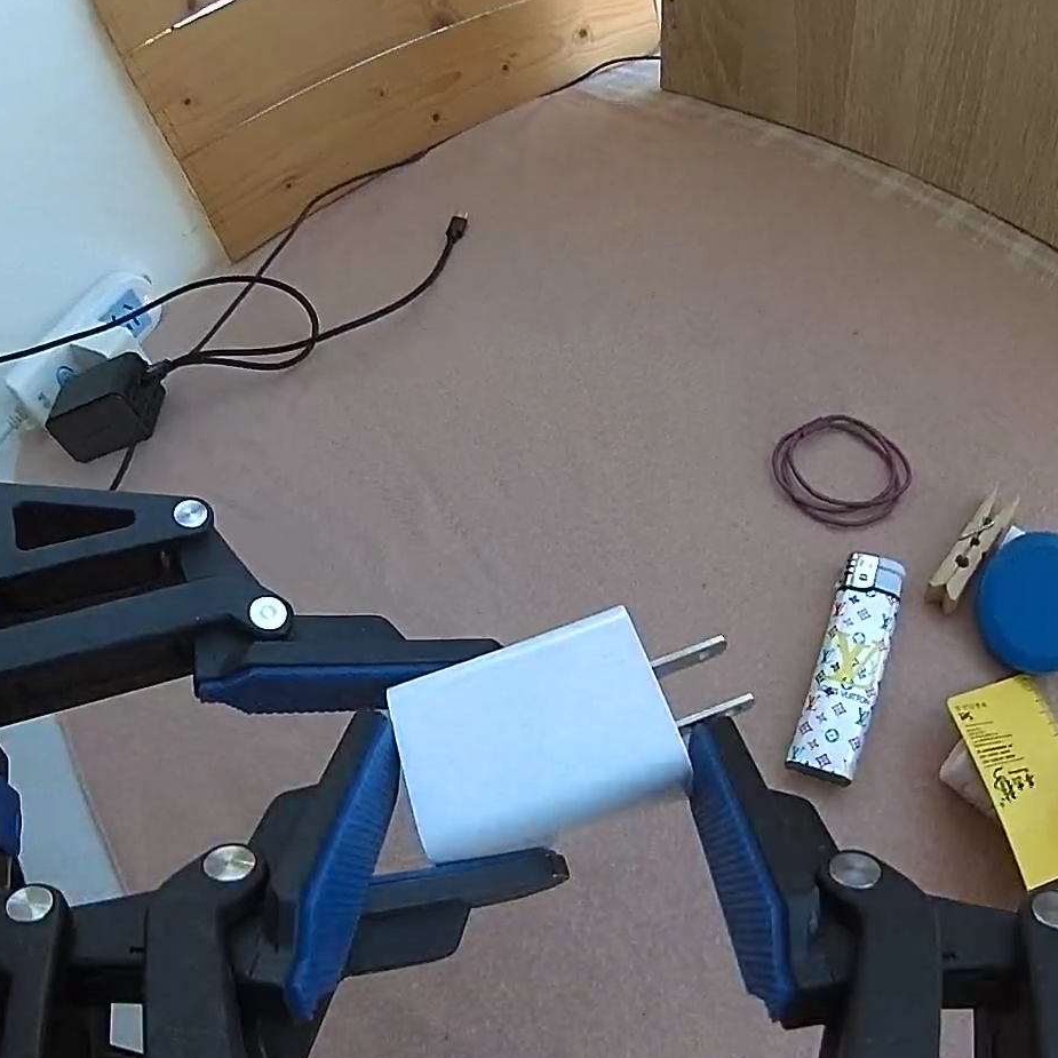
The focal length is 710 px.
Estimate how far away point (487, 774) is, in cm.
10.9
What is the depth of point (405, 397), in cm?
33.5
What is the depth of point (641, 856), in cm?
20.5
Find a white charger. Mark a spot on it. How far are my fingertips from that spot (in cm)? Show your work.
Where the fingertips would meet: at (545, 742), depth ≈ 12.9 cm
White charger: at (520, 744), depth ≈ 11.2 cm
Ahead = object depth - fingertip depth = 11.2 - 12.9 = -1.7 cm
Right of the fingertips ≈ -0.4 cm
Down from the fingertips ≈ -0.5 cm
Straight-line distance = √(ahead² + right² + down²) = √((-1.7)² + (-0.4)² + (-0.5)²) = 1.8 cm
